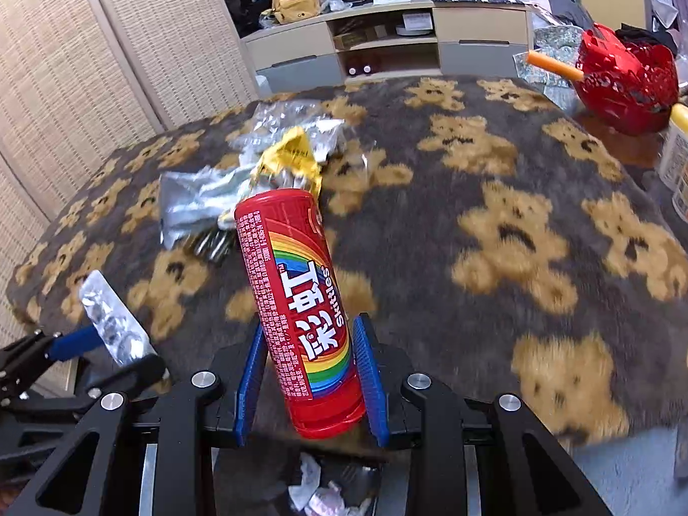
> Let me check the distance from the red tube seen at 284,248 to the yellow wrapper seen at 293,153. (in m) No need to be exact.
0.19 m.
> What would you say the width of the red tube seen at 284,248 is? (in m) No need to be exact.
0.03 m.
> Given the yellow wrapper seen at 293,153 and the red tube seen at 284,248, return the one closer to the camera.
The red tube.
